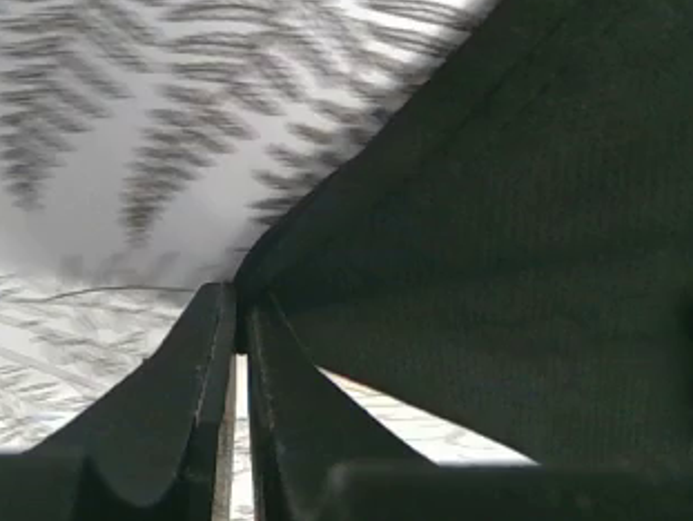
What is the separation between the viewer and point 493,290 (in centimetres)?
14.9

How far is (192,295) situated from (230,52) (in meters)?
0.051

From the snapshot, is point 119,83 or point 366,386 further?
point 366,386

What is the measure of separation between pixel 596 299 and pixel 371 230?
1.64 inches

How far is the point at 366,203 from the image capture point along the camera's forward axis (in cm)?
13.5

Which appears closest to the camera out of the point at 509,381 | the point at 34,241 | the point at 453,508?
the point at 453,508

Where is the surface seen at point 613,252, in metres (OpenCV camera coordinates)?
(0.042, -0.001, 0.144)

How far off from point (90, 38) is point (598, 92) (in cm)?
6.9

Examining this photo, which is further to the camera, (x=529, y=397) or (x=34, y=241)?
(x=529, y=397)

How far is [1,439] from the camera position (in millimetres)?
178

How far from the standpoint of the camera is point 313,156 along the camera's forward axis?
5.03 inches

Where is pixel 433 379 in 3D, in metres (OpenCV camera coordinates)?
(0.016, 0.022, 0.167)

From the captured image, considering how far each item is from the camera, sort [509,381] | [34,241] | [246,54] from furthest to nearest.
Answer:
[509,381], [34,241], [246,54]

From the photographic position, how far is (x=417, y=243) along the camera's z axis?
5.56 inches

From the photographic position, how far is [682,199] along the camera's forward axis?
137 mm

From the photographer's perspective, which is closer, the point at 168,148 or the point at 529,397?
the point at 168,148

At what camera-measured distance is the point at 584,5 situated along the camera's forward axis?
112 millimetres

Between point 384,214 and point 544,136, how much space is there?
26 mm

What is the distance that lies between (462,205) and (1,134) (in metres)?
0.069

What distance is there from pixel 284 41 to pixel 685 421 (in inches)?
4.53

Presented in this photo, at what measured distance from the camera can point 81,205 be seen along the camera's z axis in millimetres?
131

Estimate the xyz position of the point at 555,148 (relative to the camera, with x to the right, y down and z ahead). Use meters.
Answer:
(0.030, -0.016, 0.128)

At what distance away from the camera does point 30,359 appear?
160mm
